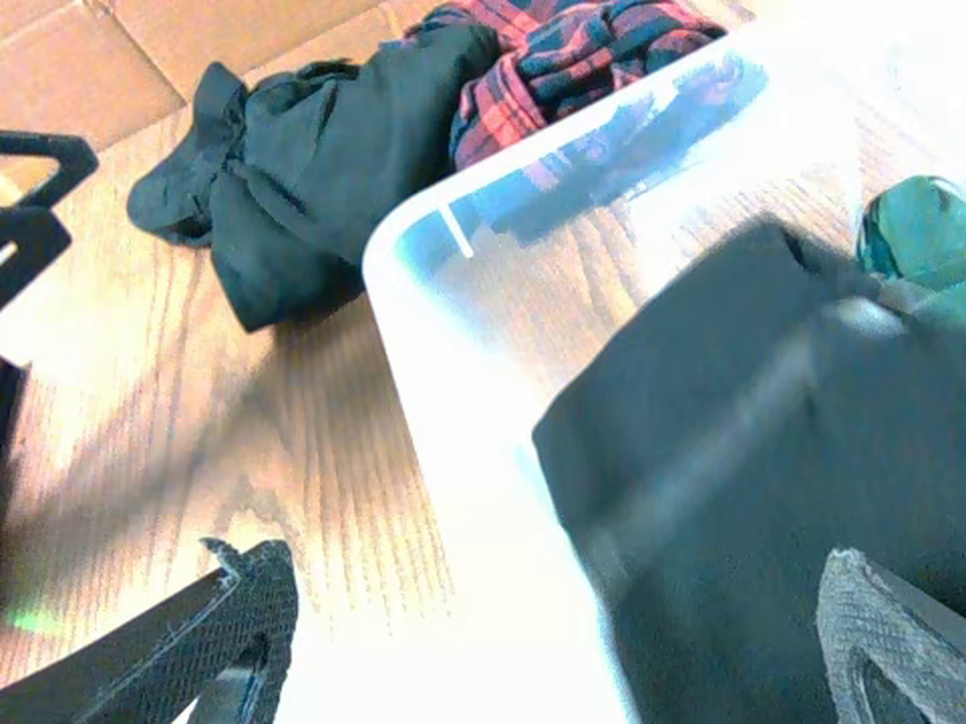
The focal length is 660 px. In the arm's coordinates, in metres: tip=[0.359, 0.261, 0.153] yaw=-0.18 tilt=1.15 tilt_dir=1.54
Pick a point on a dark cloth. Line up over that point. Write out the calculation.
Dark cloth: at (771, 433)
Going straight down, the gripper lands: below the picture
Error right in the picture ≈ 0.037 m
Error up in the picture ≈ 0.053 m
Picture right, in the arm's axes = (cos(yaw), sin(yaw)) = (cos(-0.18), sin(-0.18)) = (0.984, -0.179)
Picture up, in the arm's axes = (-sin(yaw), cos(yaw)) = (0.179, 0.984)
Move = error right × picture right + error up × picture up = 0.037 × (0.984, -0.179) + 0.053 × (0.179, 0.984) = (0.046, 0.046) m
Goal = tip + move = (0.359, 0.261) + (0.046, 0.046) = (0.405, 0.307) m
Distance to move = √(0.046² + 0.046²) = 0.065 m
Already lined up (within 0.02 m)? 0.065 ≥ 0.02, so no
